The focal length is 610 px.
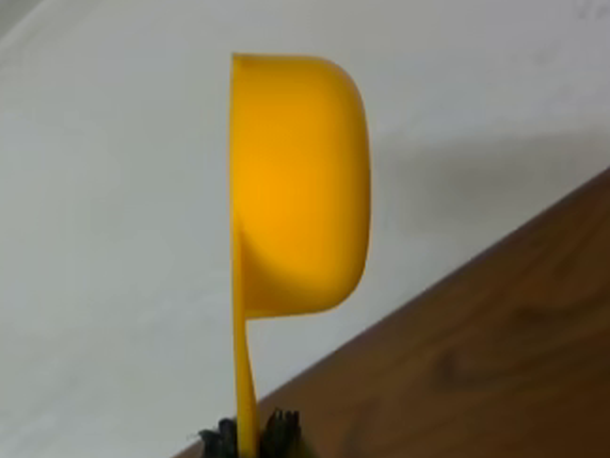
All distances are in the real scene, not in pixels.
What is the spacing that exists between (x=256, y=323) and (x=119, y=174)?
17.5 centimetres

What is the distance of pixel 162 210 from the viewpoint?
16.77 inches

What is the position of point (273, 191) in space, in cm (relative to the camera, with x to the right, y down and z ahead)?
(-0.6, -0.6, 10.7)

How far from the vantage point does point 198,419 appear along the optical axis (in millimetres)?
542

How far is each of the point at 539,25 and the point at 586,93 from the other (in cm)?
7.5

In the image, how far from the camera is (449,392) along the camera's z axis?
1.539ft

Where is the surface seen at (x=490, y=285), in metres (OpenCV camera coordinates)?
(0.148, 0.047, 0.513)

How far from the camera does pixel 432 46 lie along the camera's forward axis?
1.396ft

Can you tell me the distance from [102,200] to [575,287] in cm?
35.0

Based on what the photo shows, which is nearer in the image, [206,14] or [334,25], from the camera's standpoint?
[206,14]

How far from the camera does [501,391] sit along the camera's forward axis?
450mm

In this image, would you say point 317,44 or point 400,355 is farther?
point 400,355

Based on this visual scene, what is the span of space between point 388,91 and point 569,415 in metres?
0.247

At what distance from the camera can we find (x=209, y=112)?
0.401m

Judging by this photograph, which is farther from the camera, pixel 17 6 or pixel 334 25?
pixel 334 25

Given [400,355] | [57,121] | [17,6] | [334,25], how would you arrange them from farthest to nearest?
[400,355] > [334,25] > [57,121] > [17,6]

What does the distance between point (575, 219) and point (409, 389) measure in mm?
190

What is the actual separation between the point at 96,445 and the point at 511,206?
41.2 cm

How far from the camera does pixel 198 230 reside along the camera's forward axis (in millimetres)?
442

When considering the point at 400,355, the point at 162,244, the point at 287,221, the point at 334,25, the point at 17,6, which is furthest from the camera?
the point at 400,355

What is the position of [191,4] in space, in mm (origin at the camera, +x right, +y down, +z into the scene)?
(-69, -133, 365)

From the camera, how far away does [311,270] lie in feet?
0.358

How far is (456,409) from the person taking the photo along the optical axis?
457mm
